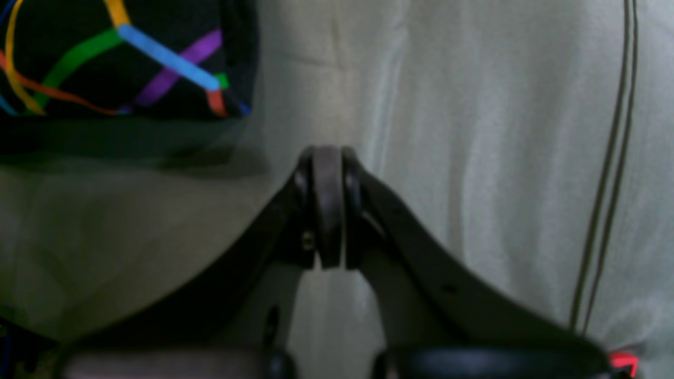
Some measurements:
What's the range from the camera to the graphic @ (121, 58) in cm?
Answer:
12 cm.
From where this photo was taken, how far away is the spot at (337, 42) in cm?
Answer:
16 cm.
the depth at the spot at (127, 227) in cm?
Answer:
16 cm.
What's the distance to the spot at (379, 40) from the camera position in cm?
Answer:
16 cm.
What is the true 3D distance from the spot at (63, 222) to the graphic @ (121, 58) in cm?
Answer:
10 cm.
